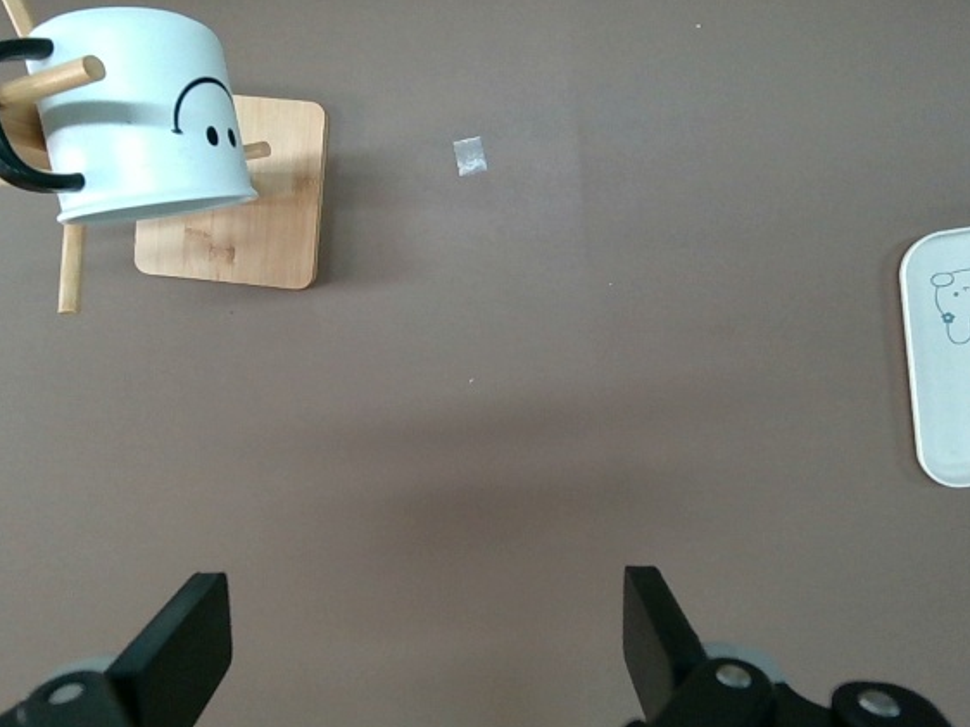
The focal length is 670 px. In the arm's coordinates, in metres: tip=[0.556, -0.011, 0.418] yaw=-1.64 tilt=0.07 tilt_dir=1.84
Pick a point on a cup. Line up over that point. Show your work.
Cup: pixel (144, 142)
Where the gripper would land: (494, 348)
Error right in the image ≈ -0.147 m
Error up in the image ≈ 0.135 m
Image right, in the arm's axes = (cos(yaw), sin(yaw)) = (cos(-1.64), sin(-1.64)) = (-0.069, -0.998)
Image up, in the arm's axes = (-sin(yaw), cos(yaw)) = (0.998, -0.069)
Move = error right × image right + error up × image up = -0.147 × (-0.069, -0.998) + 0.135 × (0.998, -0.069) = (0.145, 0.137) m
New position = tip + move = (0.556, -0.011) + (0.145, 0.137) = (0.701, 0.126) m
Length of the move = √(0.145² + 0.137²) = 0.199 m
Already lined up (within 0.02 m)? 0.199 ≥ 0.02, so no
